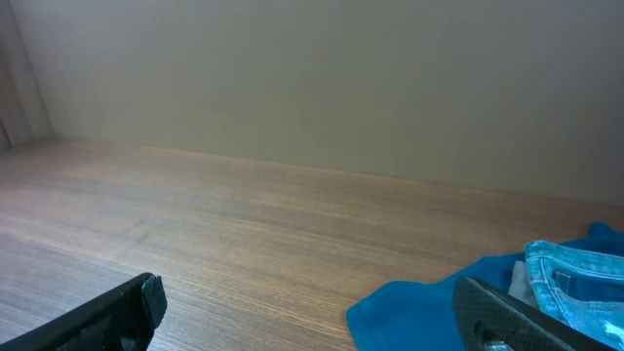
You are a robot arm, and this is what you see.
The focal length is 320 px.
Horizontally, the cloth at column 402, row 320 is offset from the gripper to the right.
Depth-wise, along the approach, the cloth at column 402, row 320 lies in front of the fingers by 0.140 metres.
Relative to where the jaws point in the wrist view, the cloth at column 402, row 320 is 0.175 metres down.
